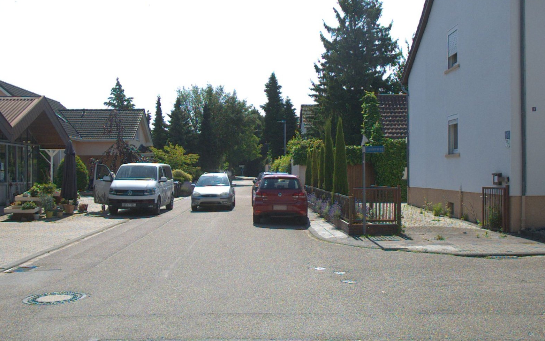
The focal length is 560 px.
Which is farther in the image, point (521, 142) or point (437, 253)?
point (521, 142)

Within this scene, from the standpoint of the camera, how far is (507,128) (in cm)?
1466

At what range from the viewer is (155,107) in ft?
197

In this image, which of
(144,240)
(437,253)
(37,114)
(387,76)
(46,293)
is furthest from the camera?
(387,76)

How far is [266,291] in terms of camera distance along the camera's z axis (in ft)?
24.7

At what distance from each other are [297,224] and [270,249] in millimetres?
6108

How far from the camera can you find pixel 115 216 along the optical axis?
2073 cm

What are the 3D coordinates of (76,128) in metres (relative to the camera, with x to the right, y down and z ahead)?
(-15.65, -3.21, 44.62)

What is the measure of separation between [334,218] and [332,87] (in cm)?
4094

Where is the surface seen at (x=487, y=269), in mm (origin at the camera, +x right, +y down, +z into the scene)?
(3508, 1537, 9244)

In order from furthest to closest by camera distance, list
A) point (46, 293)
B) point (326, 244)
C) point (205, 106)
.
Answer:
point (205, 106) > point (326, 244) > point (46, 293)

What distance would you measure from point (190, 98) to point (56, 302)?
6009cm

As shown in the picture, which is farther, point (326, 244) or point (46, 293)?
point (326, 244)

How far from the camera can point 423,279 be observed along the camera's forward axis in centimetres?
832

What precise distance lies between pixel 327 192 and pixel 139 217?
22.9ft

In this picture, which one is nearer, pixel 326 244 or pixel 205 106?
pixel 326 244

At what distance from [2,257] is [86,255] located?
5.46 feet

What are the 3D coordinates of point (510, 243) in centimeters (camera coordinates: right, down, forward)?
(518, 151, 1234)

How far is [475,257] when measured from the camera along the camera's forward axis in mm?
10834

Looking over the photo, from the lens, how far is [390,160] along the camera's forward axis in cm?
2850

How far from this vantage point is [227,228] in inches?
626

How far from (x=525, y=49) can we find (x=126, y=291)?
11672 millimetres

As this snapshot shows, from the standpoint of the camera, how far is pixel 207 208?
79.5 feet
